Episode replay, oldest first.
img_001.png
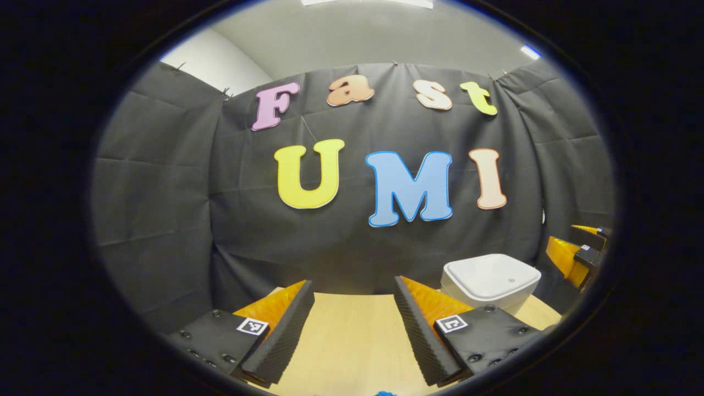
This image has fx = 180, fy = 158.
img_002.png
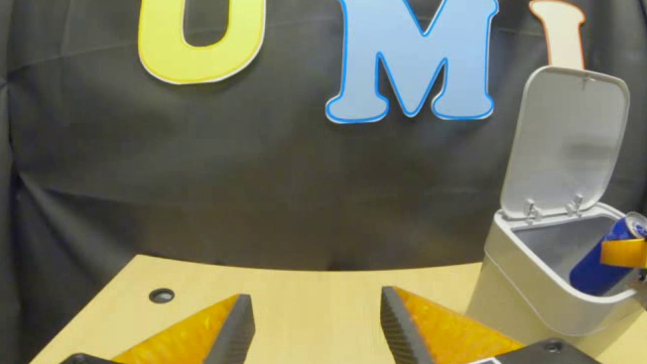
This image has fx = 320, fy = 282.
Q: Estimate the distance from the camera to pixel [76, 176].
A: 60.0 cm
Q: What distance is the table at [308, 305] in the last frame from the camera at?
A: 60.4 cm
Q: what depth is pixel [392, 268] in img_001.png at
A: 71.4 cm
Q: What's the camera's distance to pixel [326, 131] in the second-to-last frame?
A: 73.6 cm
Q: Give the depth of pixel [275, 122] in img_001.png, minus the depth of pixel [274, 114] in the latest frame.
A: 14.6 cm
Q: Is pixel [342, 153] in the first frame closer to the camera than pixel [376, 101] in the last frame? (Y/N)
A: N
